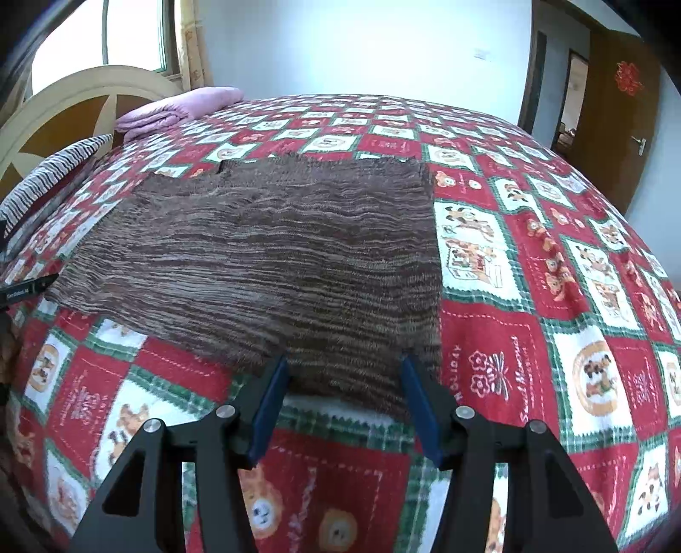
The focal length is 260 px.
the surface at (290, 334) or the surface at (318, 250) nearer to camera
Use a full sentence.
The nearer to the camera, of the surface at (290, 334) and the surface at (318, 250), is the surface at (290, 334).
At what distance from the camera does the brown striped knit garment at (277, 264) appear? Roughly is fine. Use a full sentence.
In this image, the depth of the brown striped knit garment at (277, 264) is roughly 17 cm.
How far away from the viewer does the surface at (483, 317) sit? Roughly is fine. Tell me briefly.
The surface at (483, 317) sits 15 cm from the camera.
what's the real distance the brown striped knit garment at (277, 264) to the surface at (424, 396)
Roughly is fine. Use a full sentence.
The Euclidean distance from the brown striped knit garment at (277, 264) to the surface at (424, 396) measures 13 cm.
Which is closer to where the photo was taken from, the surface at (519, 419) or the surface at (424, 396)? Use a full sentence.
The nearer to the camera, of the surface at (519, 419) and the surface at (424, 396), is the surface at (424, 396).
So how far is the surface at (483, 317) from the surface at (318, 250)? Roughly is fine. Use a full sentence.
Measured in 3D, the distance from the surface at (483, 317) to the surface at (318, 250) is 12 cm.
